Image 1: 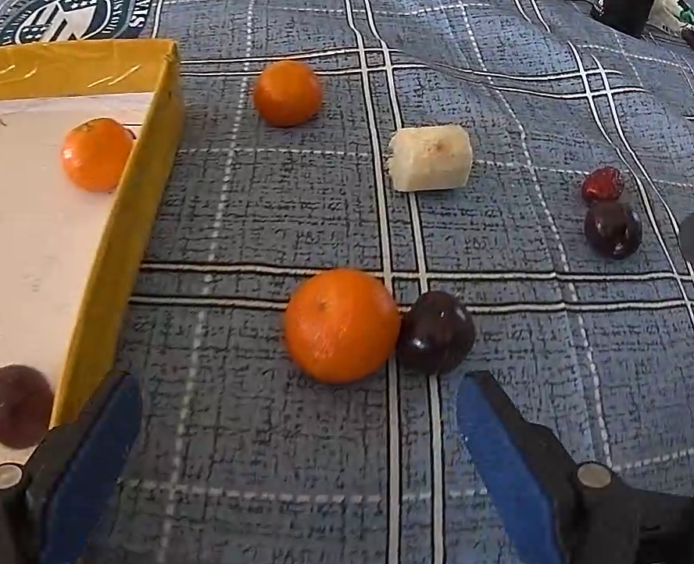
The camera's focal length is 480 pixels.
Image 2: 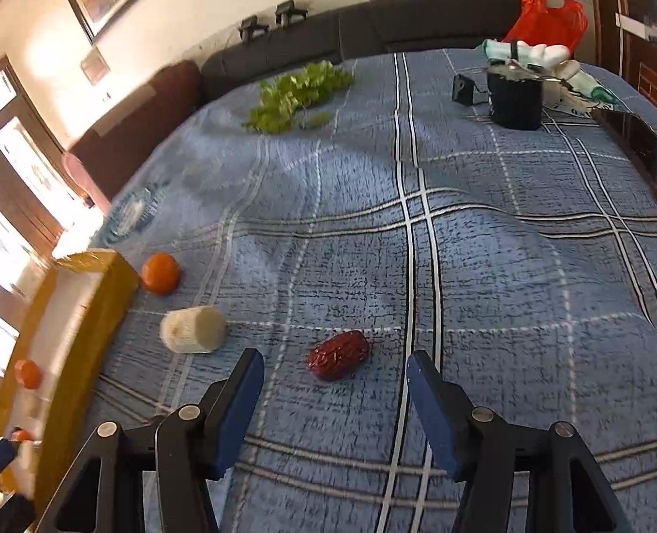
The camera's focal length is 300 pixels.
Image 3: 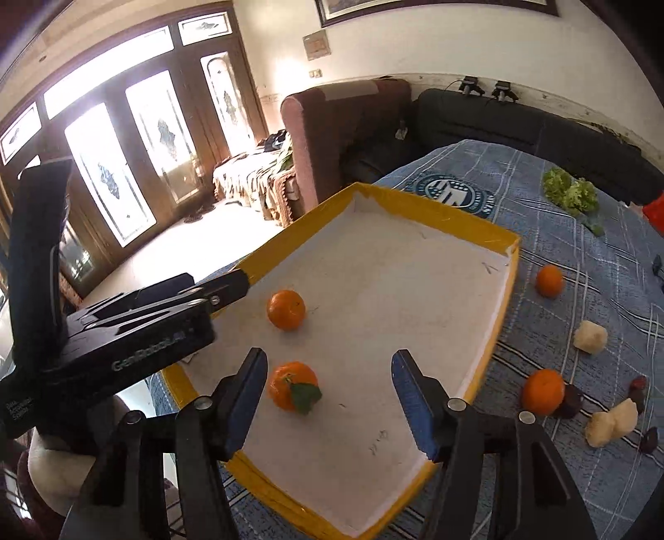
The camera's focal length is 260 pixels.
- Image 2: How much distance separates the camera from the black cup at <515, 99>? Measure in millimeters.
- 193mm
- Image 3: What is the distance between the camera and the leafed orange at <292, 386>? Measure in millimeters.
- 165mm
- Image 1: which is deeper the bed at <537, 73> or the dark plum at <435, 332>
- The bed
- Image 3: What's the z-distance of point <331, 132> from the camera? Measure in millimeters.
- 1168mm
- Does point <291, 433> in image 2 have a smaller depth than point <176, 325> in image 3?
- No
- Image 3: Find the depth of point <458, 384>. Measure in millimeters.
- 168mm
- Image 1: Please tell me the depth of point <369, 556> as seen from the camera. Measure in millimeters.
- 132mm
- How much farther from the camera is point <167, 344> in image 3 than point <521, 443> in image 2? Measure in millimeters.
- 26mm
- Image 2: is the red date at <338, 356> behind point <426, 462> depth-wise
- Yes
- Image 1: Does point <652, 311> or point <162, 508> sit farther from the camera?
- Point <652, 311>
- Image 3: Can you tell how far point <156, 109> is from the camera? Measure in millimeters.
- 1723mm
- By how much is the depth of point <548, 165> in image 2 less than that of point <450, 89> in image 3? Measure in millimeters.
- 959mm
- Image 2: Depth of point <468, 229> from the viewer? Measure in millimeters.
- 150mm
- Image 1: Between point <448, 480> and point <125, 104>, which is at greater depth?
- Point <125, 104>
